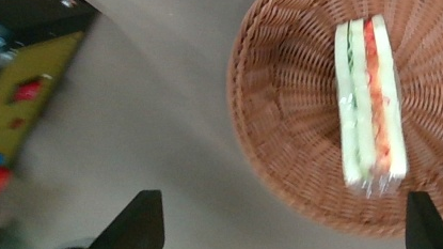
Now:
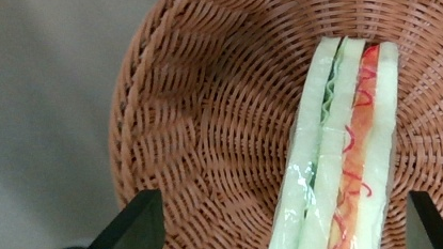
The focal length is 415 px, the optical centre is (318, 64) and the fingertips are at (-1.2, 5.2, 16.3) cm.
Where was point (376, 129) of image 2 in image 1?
[382, 66]
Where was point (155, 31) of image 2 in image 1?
[241, 52]
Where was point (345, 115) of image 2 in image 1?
[363, 64]
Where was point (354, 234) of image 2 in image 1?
[385, 124]
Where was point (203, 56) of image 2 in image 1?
[269, 59]
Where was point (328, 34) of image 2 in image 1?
[340, 22]
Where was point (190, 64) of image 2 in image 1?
[264, 67]
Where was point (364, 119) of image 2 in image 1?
[374, 62]
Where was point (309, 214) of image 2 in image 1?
[358, 122]
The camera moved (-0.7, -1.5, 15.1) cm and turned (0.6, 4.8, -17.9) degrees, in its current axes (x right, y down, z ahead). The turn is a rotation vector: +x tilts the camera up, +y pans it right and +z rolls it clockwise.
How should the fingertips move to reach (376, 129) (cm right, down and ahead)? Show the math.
Same point in image 1: (382, 66)
Lens distortion: small
Corrected for the turn = (382, 66) rotated by (-0.6, -4.8, 17.9) degrees = (343, 84)
Shift in y = 84 − 129 = -45 px
Pixels from centre = 84 − 64 = 20 px
Depth = (focal length × move down − pixels from centre × move ahead) / shift = (415 × (-1.5) − 20 × 15.1) / (-45) = (-622.5 − 302) / (-45) = -924.5 / (-45) = 20.5 cm
Right of the camera = (x − centre x) × depth / focal length = (376 − 318) × 20.5 / 415 = 2.9 cm
Down from the camera = (y − centre y) × depth / focal length = (129 − 64) × 20.5 / 415 = 3.2 cm
From the fingertips = (right, down, depth) − fingertips = (2.9, 3.2, 20.5) − (-1.2, 5.2, 16.3) = (4.1, -2.0, 4.2) cm
Between the fingers? no
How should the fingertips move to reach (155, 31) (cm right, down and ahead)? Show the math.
Same point in image 1: (241, 52)
Lens distortion: small
Corrected for the turn = (241, 52) rotated by (-0.6, -4.8, 17.9) degrees = (212, 27)
Shift in x = 212 − 155 = 57 px
Pixels from centre = 212 − 318 = -106 px
Depth = (focal length × move right − pixels from centre × move ahead) / shift = (415 × (-0.7) − (-106) × 15.1) / 57 = (-290.5 − (-1600.6)) / 57 = 1310.1 / 57 = 23.0 cm
Right of the camera = (x − centre x) × depth / focal length = (155 − 318) × 23.0 / 415 = -9.0 cm
Down from the camera = (y − centre y) × depth / focal length = (31 − 64) × 23.0 / 415 = -1.8 cm
From the fingertips = (right, down, depth) − fingertips = (-9.0, -1.8, 23.0) − (-1.2, 5.2, 16.3) = (-7.8, -7.0, 6.7) cm
Between the fingers? no
